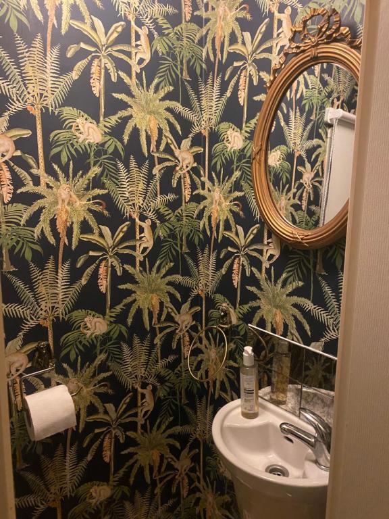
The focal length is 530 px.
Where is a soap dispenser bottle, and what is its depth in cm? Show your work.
Position in the image: (249, 385)
Endpoints: (248, 346), (249, 417)
Size in pixels = sqrt((249 - 248)**2 + (417 - 346)**2) = 71 px
Real size ~ 18.0 cm
Depth = focal length * real size / size in pixels = 530 * 18.0 / 71 = 134.4 cm
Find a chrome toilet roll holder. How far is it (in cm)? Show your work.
Position in the image: (43, 365)
Endpoints: (22, 408), (49, 344)
Size in pixels = sqrt((49 - 22)**2 + (408 - 344)**2) = 69 px
Real size ~ 17.1 cm
Depth = focal length * real size / size in pixels = 530 * 17.1 / 69 = 131.3 cm
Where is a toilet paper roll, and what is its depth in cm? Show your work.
Position in the image: (48, 412)
Endpoints: (28, 431), (69, 393)
Size in pixels = sqrt((69 - 28)**2 + (431 - 393)**2) = 56 px
Real size ~ 13.5 cm
Depth = focal length * real size / size in pixels = 530 * 13.5 / 56 = 127.8 cm
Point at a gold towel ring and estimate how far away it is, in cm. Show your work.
Position in the image: (223, 357)
Endpoints: (198, 381), (217, 326)
Size in pixels = sqrt((217 - 198)**2 + (381 - 326)**2) = 58 px
Real size ~ 17.3 cm
Depth = focal length * real size / size in pixels = 530 * 17.3 / 58 = 158.1 cm
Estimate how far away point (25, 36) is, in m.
1.211
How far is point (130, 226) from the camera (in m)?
1.424
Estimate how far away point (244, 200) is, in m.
1.401
